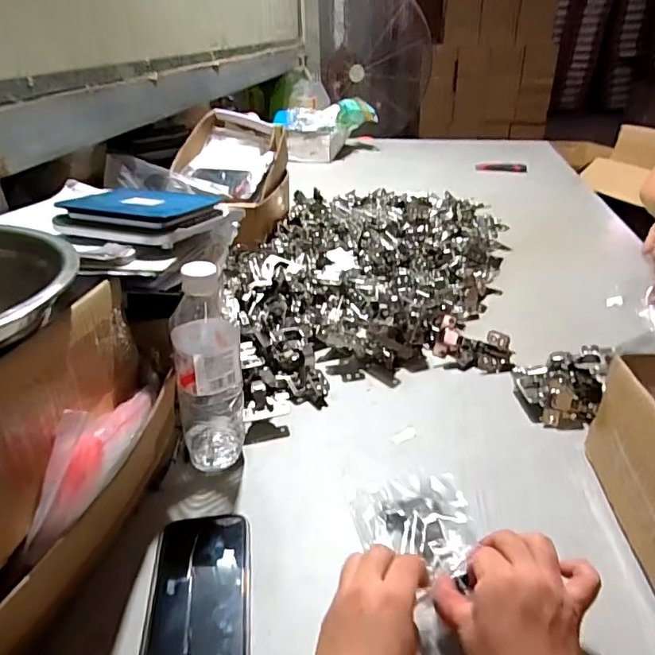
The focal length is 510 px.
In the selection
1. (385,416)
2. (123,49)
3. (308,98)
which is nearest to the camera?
(385,416)

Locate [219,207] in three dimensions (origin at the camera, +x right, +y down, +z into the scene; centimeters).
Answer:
(-12.9, -14.4, 61.0)

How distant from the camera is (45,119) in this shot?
0.72m

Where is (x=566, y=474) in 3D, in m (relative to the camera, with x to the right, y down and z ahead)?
(0.249, 0.153, 0.531)

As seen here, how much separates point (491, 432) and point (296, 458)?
22.7 cm

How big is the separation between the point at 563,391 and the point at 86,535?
51.8cm

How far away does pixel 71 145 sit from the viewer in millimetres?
786

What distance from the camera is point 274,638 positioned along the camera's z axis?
16.00 inches

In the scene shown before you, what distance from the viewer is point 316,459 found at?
0.57 m

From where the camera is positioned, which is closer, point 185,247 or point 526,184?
point 185,247

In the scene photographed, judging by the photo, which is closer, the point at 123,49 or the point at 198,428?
the point at 198,428

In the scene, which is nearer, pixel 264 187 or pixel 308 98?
pixel 264 187

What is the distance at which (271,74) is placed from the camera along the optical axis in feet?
5.69

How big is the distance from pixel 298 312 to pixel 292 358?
0.308 feet

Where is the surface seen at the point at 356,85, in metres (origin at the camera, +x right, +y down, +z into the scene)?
(0.136, -1.134, 2.385)

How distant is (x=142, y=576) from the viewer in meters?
0.44

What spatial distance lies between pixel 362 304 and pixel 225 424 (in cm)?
32.4

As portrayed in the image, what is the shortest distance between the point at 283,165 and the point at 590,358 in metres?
0.83

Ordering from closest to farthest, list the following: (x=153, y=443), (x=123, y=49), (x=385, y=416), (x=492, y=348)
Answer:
(x=153, y=443)
(x=385, y=416)
(x=492, y=348)
(x=123, y=49)

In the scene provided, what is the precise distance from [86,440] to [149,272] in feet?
0.56

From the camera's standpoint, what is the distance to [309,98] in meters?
2.01

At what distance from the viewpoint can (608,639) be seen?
393 millimetres

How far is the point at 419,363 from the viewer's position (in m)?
0.72
